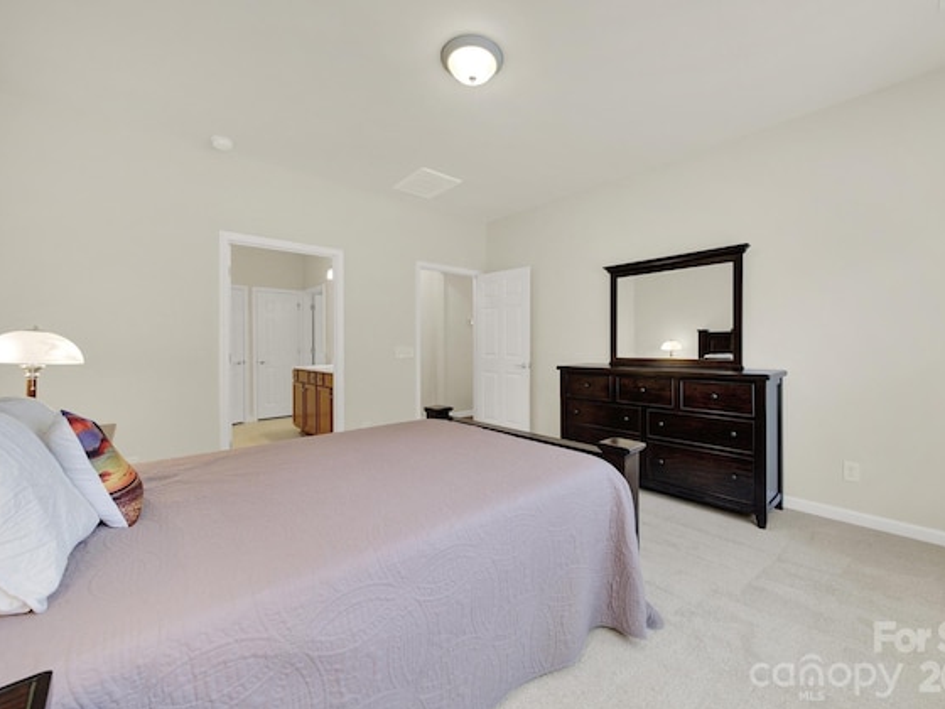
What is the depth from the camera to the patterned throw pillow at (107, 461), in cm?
123.8
